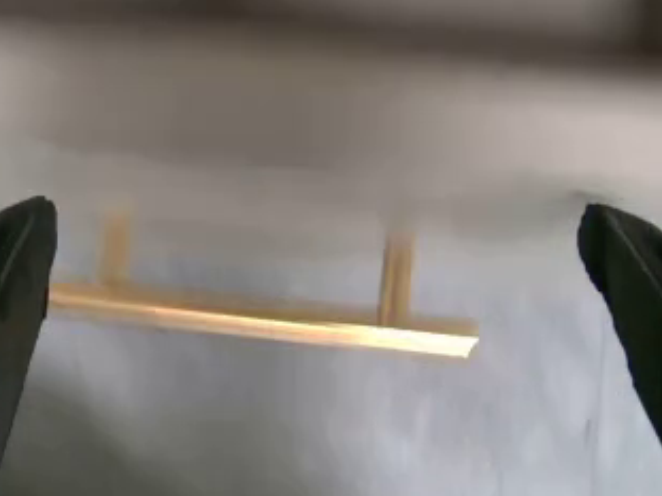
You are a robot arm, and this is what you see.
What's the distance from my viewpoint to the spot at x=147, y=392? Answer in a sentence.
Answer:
That's 66.4 centimeters.
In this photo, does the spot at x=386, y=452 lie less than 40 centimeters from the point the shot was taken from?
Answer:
no
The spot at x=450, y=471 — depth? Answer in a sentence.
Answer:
It's roughly 67.2 centimeters from the lens.
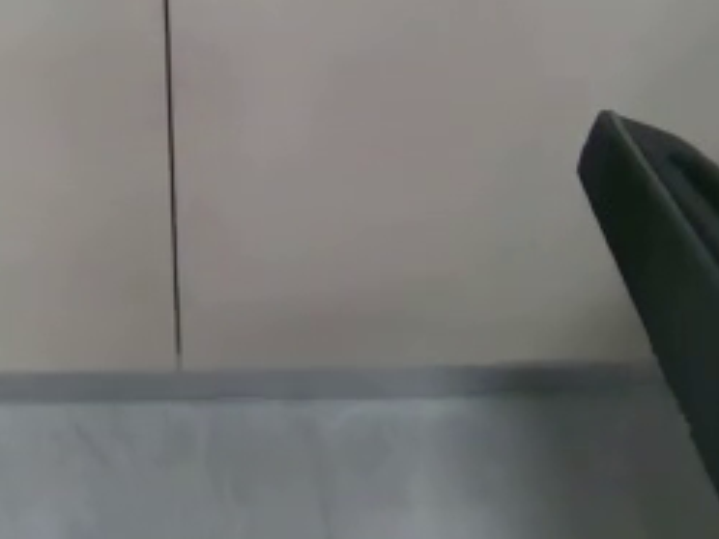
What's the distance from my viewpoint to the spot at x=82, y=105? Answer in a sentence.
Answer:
That's 58.8 centimeters.
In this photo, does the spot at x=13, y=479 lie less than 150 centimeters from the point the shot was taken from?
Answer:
yes
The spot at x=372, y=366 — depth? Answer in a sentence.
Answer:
It's roughly 82.6 centimeters from the lens.
